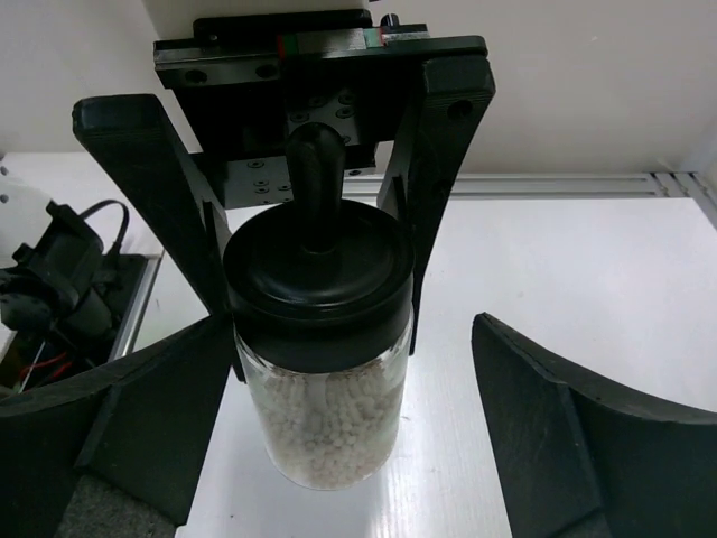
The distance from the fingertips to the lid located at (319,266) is 2.8 centimeters.
